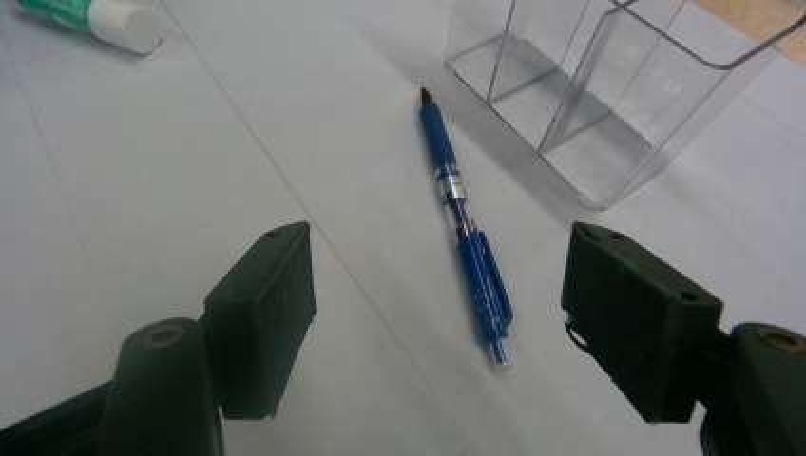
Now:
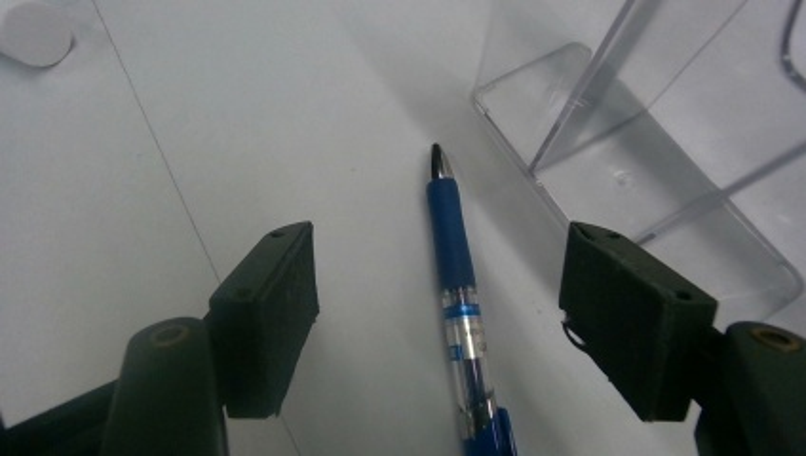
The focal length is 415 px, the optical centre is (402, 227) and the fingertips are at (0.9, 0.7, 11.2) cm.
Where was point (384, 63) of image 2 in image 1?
[383, 47]
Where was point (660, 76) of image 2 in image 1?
[561, 41]
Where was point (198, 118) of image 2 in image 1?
[256, 82]
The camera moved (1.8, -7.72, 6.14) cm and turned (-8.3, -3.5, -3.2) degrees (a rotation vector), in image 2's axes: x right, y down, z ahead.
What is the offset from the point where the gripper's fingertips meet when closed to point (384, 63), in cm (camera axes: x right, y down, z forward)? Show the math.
In image 1: (383, 47)
Lens distortion: small
With the camera's turn undone = (383, 47) rotated by (8.3, 3.5, 3.2) degrees = (421, -30)
Disparity in y = -30 - 63 = -93 px
Pixels from centre = -30 - 227 = -257 px
Depth = (focal length * move down - pixels from centre * move ahead) / disparity = (415 * (-7.72) - (-257) * 6.14) / (-93) = (-3203.8 - (-1577.98)) / (-93) = -1625.82 / (-93) = 17.5 cm
Right of the camera = (x - centre x) * depth / focal length = (384 - 402) * 17.5 / 415 = -0.8 cm
Down from the camera = (y - centre y) * depth / focal length = (63 - 227) * 17.5 / 415 = -6.9 cm
From the fingertips = (right, down, depth) - fingertips = (-0.8, -6.9, 17.5) - (0.9, 0.7, 11.2) = (-1.7, -7.6, 6.3) cm
Between the fingers? no
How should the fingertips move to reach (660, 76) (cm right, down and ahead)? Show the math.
In image 1: (561, 41)
Lens distortion: small
With the camera's turn undone = (561, 41) rotated by (8.3, 3.5, 3.2) degrees = (618, -32)
Disparity in y = -32 - 76 = -108 px
Pixels from centre = -32 - 227 = -259 px
Depth = (focal length * move down - pixels from centre * move ahead) / disparity = (415 * (-7.72) - (-259) * 6.14) / (-108) = (-3203.8 - (-1590.26)) / (-108) = -1613.54 / (-108) = 14.9 cm
Right of the camera ≈ 9.4 cm
Down from the camera ≈ -5.5 cm
From the fingertips = (right, down, depth) - fingertips = (9.4, -5.5, 14.9) - (0.9, 0.7, 11.2) = (8.5, -6.2, 3.7) cm
Between the fingers? no
